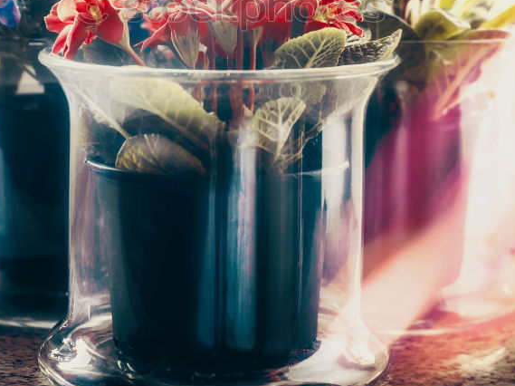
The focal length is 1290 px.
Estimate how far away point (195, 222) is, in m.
0.566
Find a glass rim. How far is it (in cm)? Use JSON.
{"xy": [222, 74], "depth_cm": 56.0}
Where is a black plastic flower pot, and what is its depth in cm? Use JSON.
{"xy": [211, 268], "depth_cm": 56.7}
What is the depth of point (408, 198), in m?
0.682
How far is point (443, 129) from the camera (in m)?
0.684
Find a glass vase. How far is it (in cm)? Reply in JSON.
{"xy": [214, 240], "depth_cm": 56.7}
